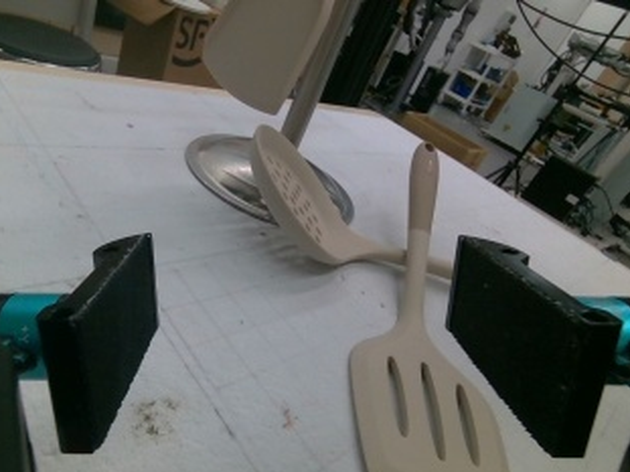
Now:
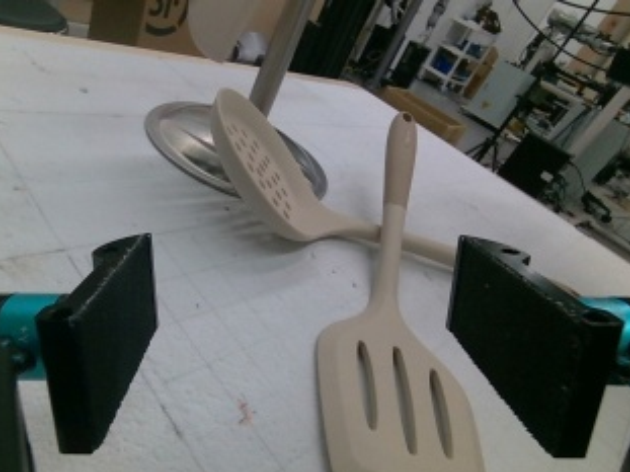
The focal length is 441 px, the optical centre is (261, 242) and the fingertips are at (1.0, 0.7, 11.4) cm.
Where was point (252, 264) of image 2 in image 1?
[287, 285]
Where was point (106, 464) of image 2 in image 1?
[172, 458]
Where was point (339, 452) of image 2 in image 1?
[374, 456]
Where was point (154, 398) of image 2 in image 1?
[209, 402]
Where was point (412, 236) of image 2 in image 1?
[436, 259]
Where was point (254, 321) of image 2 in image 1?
[292, 336]
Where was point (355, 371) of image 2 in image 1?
[386, 384]
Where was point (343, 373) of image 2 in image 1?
[375, 385]
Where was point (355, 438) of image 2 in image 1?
[388, 444]
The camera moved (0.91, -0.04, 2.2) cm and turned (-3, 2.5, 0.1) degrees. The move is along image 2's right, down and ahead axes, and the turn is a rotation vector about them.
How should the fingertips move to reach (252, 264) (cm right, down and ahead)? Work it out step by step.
Same point in image 1: (287, 285)
Lens distortion: small
Without the rotation = (287, 285) rotated by (3, -2.5, -0.1) degrees = (268, 262)
Shift in x = 268 - 252 = 16 px
Pixels from centre = 268 - 261 = 7 px
Depth = (focal length · move right - pixels from centre · move ahead) / shift = (441 · 0.91 - 7 · 2.2) / 16 = (401.31 - 15.4) / 16 = 385.91 / 16 = 24.1 cm
Right of the camera = (x - centre x) · depth / focal length = (252 - 261) · 24.1 / 441 = -0.5 cm
Down from the camera = (y - centre y) · depth / focal length = (264 - 242) · 24.1 / 441 = 1.2 cm
Offset = (right, down, depth) - fingertips = (-0.5, 1.2, 24.1) - (1.0, 0.7, 11.4) = (-1.5, 0.5, 12.7) cm
Between the fingers? no
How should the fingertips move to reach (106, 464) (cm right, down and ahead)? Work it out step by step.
Same point in image 1: (172, 458)
Lens distortion: small
Without the rotation = (172, 458) rotated by (3, -2.5, -0.1) degrees = (155, 432)
Shift in x = 155 - 106 = 49 px
Pixels from centre = 155 - 261 = -106 px
Depth = (focal length · move right - pixels from centre · move ahead) / shift = (441 · 0.91 - (-106) · 2.2) / 49 = (401.31 - (-233.2)) / 49 = 634.51 / 49 = 12.9 cm
Right of the camera = (x - centre x) · depth / focal length = (106 - 261) · 12.9 / 441 = -4.5 cm
Down from the camera = (y - centre y) · depth / focal length = (464 - 242) · 12.9 / 441 = 6.5 cm
Offset = (right, down, depth) - fingertips = (-4.5, 6.5, 12.9) - (1.0, 0.7, 11.4) = (-5.5, 5.8, 1.5) cm
Between the fingers? no
